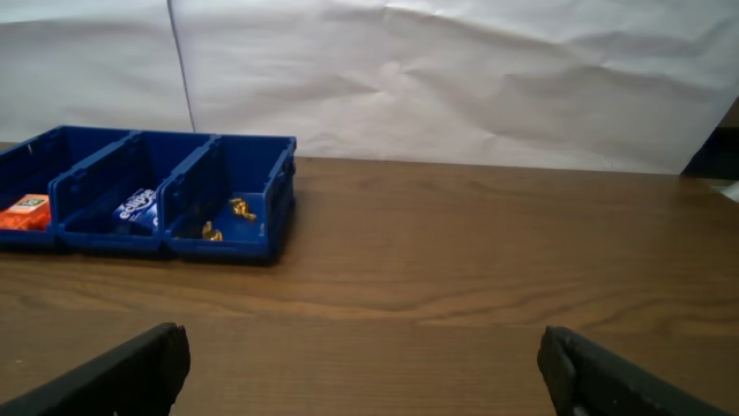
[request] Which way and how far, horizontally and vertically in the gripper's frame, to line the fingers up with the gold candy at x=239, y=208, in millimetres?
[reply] 161 mm to the left; 139 mm down
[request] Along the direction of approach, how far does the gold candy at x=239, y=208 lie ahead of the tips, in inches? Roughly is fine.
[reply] 13 in
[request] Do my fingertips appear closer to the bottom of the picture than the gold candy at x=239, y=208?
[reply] yes
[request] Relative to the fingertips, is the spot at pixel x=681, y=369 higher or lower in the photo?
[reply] lower
